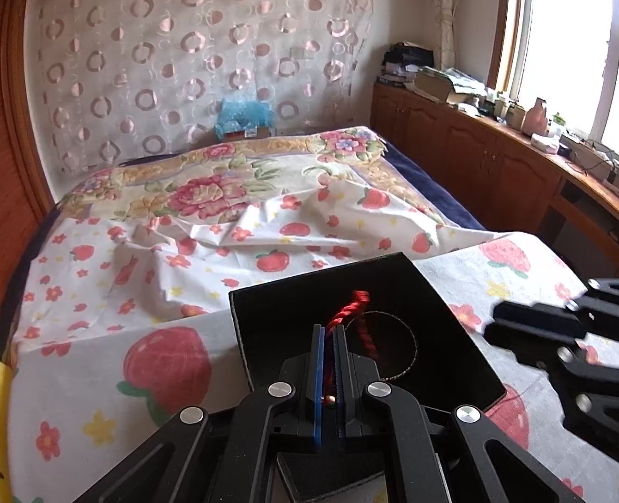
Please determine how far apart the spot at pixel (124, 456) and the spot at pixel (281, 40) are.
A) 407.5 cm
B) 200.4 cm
B) 200.4 cm
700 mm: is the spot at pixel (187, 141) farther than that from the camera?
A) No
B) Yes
B) Yes
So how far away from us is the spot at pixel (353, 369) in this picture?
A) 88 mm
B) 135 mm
A) 88 mm
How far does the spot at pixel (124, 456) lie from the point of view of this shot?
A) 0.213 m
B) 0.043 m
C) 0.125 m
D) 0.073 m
C) 0.125 m
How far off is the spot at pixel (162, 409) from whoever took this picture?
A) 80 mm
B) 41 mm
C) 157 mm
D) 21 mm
C) 157 mm
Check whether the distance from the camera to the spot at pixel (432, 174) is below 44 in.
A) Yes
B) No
B) No
